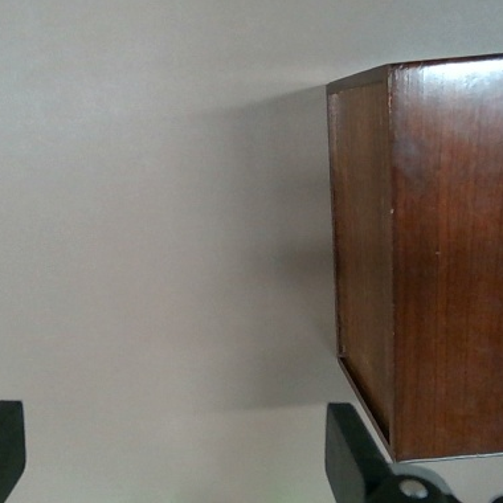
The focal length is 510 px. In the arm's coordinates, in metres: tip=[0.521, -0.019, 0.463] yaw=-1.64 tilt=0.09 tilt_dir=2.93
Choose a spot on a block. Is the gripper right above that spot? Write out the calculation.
Block: pixel (481, 167)
Spot straight below the gripper: (203, 219)
Gap right in the image: about 0.226 m
Gap up in the image: about 0.068 m
Image right, in the arm's axes = (cos(yaw), sin(yaw)) = (cos(-1.64), sin(-1.64)) = (-0.069, -0.998)
Image up, in the arm's axes = (-sin(yaw), cos(yaw)) = (0.998, -0.069)
Move = gap right * image right + gap up * image up = 0.226 * (-0.069, -0.998) + 0.068 * (0.998, -0.069) = (0.052, -0.230) m
Target = tip + move = (0.521, -0.019) + (0.052, -0.230) = (0.573, -0.249) m
Length of the move = sqrt(0.052^2 + (-0.230)^2) = 0.236 m
Lined up (within 0.02 m)? 0.236 >= 0.02, so no
